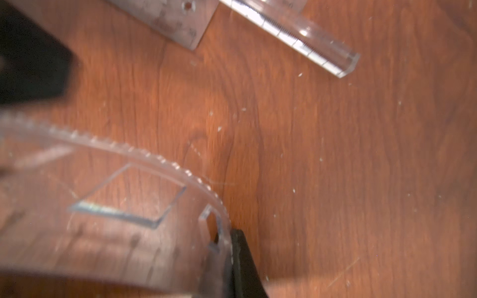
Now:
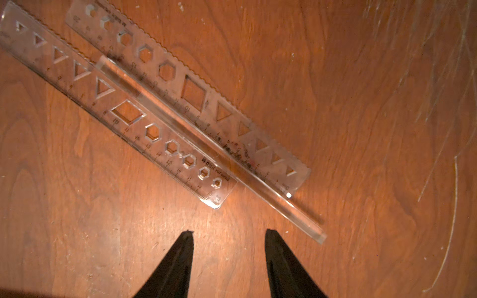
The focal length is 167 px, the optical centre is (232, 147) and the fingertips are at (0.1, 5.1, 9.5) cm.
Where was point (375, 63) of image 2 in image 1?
out of view
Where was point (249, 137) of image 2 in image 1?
out of view
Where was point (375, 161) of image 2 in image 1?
out of view
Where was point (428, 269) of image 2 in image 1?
out of view
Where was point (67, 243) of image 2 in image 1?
out of view
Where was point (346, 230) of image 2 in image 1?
[382, 62]
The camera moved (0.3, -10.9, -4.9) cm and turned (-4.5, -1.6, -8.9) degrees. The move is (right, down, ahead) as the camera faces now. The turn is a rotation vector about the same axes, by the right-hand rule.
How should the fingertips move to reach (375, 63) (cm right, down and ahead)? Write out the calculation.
Match in image 1: out of view, so can't triangulate
Depth ≈ 13.0 cm
Right of the camera ≈ 11.1 cm
Down from the camera ≈ -6.1 cm
From the fingertips = (right, down, depth) - fingertips = (11.1, -6.1, 13.0) - (0.1, 5.1, 9.5) = (11.0, -11.2, 3.5) cm
Between the fingers? no
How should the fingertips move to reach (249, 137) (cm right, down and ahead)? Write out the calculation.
Match in image 1: out of view, so can't triangulate
Depth ≈ 13.4 cm
Right of the camera = (x - centre x) · depth / focal length = (249 - 232) · 13.4 / 167 = 1.4 cm
Down from the camera = (y - centre y) · depth / focal length = (137 - 147) · 13.4 / 167 = -0.8 cm
From the fingertips = (right, down, depth) - fingertips = (1.4, -0.8, 13.4) - (0.1, 5.1, 9.5) = (1.3, -5.9, 3.9) cm
Between the fingers? no
